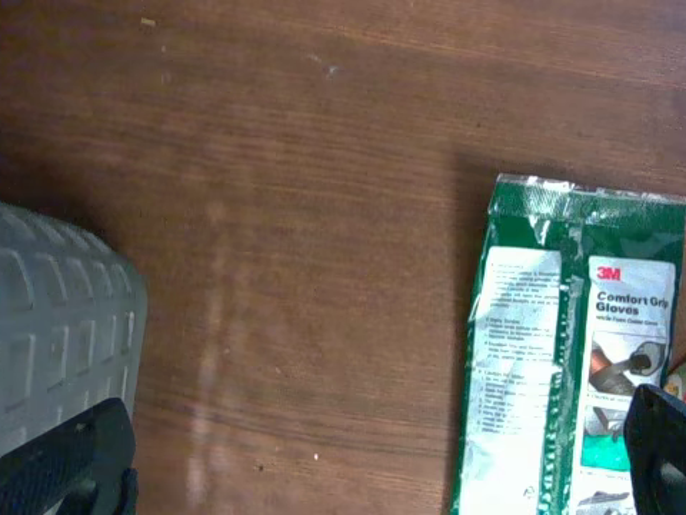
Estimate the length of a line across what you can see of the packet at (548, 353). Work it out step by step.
Actual size: about 12.8 cm
Edge pixels: (467, 342), (665, 369)
Size in the image = sqrt((665 - 467)^2 + (369 - 342)^2) = 200 px
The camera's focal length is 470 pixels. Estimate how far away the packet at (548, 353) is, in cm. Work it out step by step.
Distance = focal length * actual size / size in the image = 470 * 12.8 / 200 = 30.1 cm
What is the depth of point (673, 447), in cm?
7.3
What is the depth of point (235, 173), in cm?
30.9
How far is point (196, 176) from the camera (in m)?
0.309
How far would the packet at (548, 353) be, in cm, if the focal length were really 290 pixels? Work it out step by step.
Distance = focal length * actual size / size in the image = 290 * 12.8 / 200 = 18.6 cm
